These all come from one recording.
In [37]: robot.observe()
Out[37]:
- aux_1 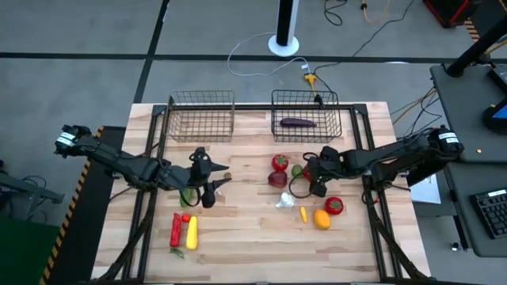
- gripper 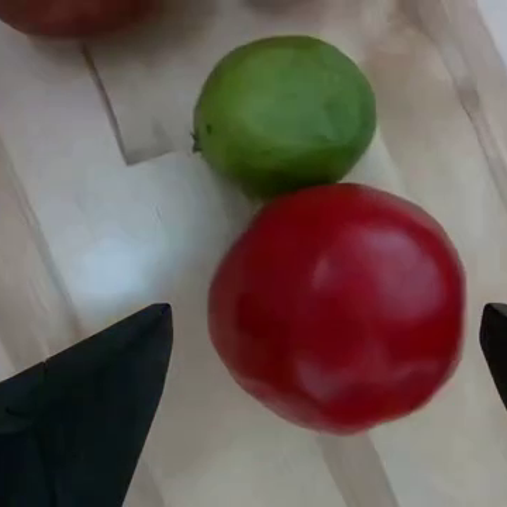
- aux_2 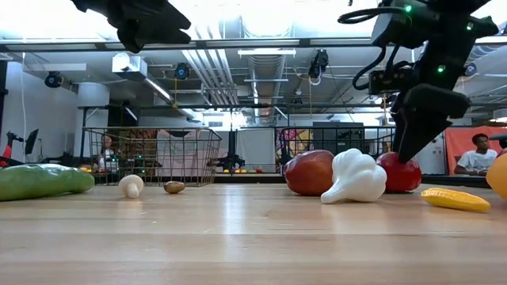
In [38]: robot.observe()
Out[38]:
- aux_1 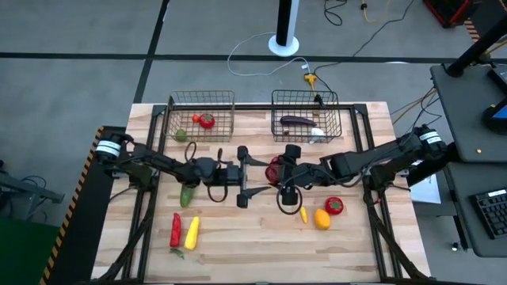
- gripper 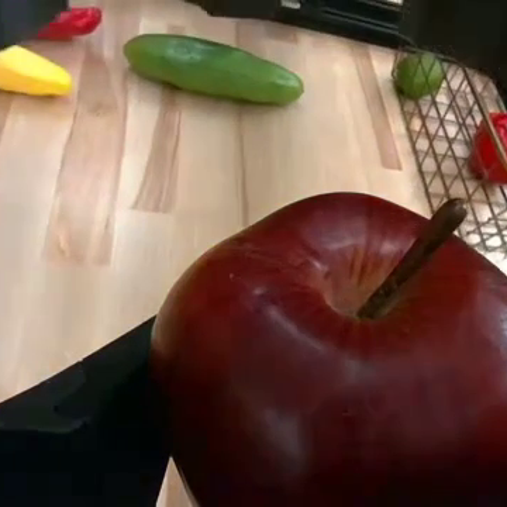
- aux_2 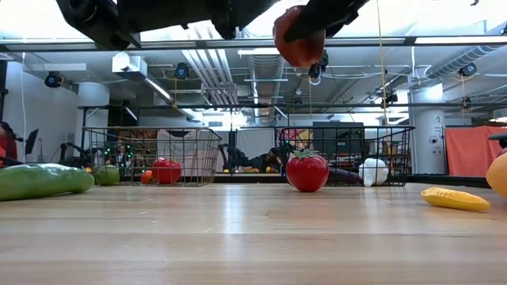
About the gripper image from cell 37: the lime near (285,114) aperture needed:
4.6 cm
